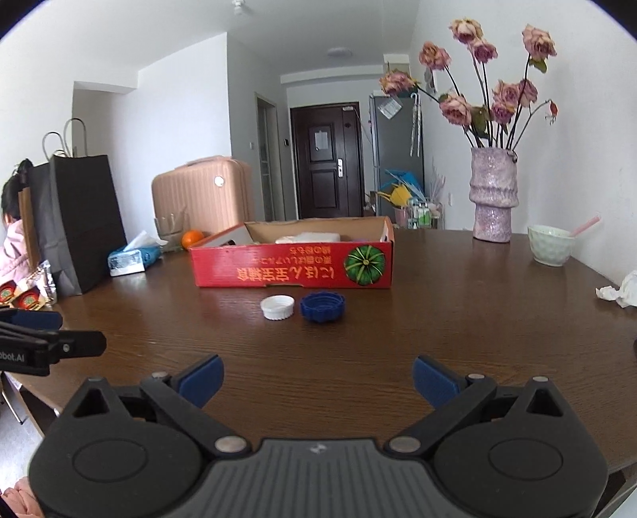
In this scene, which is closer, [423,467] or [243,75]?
[423,467]

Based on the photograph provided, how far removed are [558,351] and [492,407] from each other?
0.256 m

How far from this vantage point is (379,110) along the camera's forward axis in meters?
2.734

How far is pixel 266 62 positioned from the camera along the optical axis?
3.285 m

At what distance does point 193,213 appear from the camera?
786mm

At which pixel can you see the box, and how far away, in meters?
(292, 264), 0.430 meters

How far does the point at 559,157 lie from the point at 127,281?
3.579 feet

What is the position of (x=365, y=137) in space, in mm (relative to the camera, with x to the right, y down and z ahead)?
(753, -2472, 4391)

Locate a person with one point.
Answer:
(12, 238)

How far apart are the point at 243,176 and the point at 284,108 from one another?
4353 mm

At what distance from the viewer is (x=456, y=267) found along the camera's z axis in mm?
490

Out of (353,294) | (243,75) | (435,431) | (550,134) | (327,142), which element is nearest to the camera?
(435,431)

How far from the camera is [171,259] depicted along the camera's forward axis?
0.683 m

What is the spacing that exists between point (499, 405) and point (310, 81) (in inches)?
207.40

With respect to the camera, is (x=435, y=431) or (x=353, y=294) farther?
(x=353, y=294)

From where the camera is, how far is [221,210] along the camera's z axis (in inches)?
30.43

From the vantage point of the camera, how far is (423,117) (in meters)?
2.550

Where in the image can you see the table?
(457, 330)

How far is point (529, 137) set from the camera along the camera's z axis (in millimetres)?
660

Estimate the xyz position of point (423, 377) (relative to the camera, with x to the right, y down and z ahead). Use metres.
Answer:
(0.044, 0.038, 0.117)
